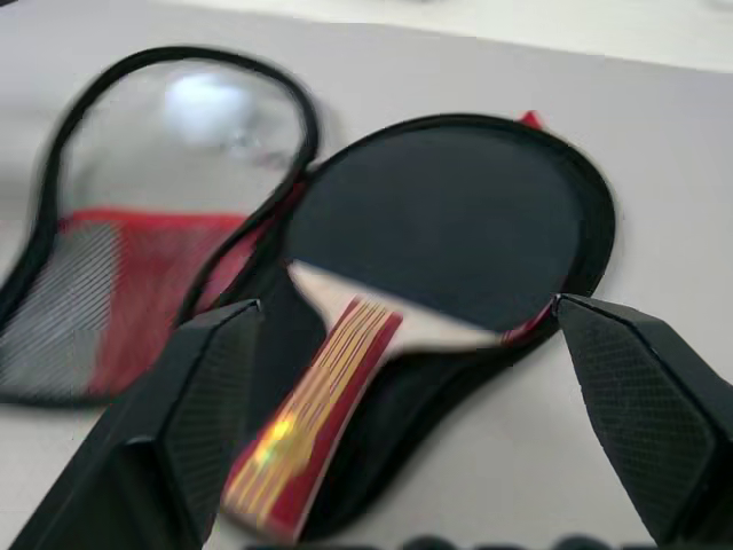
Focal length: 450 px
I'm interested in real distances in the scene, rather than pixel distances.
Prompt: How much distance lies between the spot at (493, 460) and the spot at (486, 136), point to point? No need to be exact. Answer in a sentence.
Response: The real-world distance between the spot at (493, 460) and the spot at (486, 136) is approximately 20 cm.

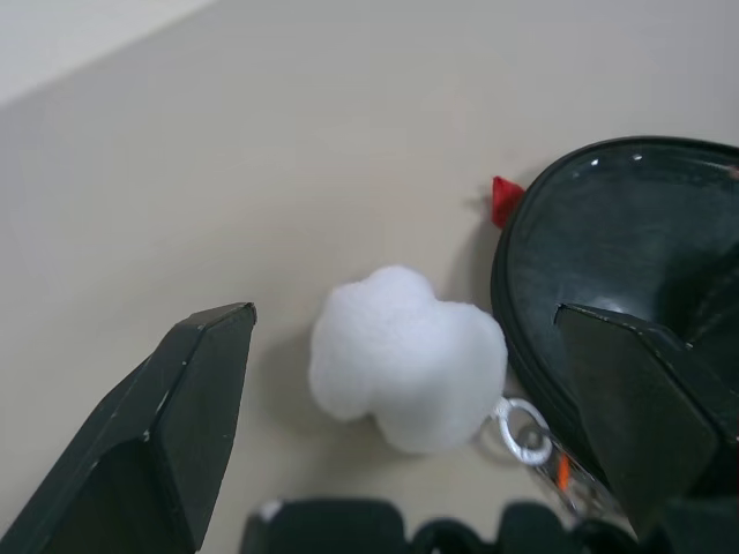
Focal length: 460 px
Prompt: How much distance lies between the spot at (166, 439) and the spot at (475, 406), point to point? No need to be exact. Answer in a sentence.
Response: The real-world distance between the spot at (166, 439) and the spot at (475, 406) is approximately 10 cm.

